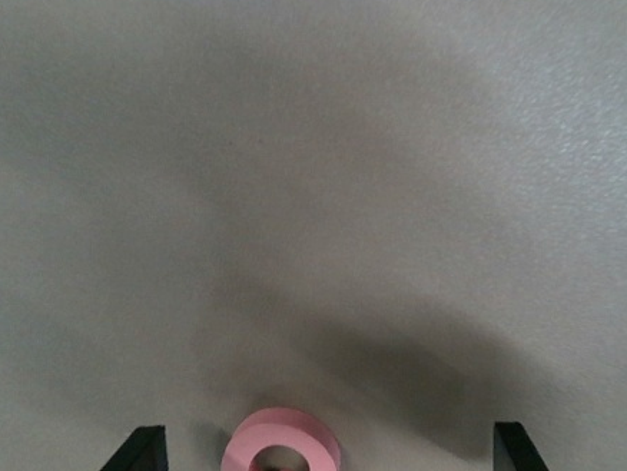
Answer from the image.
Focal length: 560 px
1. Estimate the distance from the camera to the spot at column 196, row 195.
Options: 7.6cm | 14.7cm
14.7cm
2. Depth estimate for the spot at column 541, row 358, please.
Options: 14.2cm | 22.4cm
14.2cm
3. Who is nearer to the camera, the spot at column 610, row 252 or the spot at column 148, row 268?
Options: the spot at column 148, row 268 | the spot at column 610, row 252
the spot at column 610, row 252
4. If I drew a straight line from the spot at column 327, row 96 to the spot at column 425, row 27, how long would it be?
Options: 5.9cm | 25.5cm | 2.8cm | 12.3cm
2.8cm
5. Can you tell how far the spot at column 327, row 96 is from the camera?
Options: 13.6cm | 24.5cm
13.6cm
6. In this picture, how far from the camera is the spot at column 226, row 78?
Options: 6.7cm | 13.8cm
13.8cm
